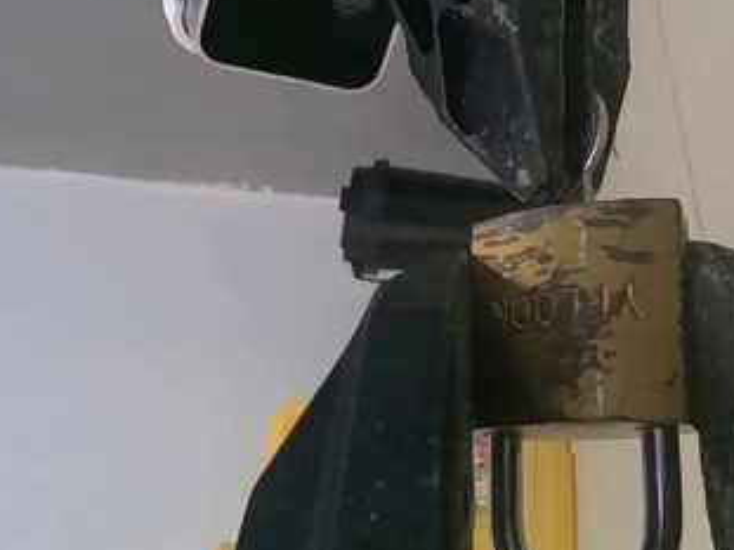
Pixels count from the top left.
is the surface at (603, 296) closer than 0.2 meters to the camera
Yes.
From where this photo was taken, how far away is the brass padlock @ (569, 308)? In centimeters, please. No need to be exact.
9 centimeters.
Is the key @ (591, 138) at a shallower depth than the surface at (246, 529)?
No.
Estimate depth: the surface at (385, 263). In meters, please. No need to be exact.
0.62 meters.
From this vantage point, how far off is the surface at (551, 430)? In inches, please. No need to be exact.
4 inches.
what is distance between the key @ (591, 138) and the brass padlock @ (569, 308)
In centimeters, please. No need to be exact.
2 centimeters.
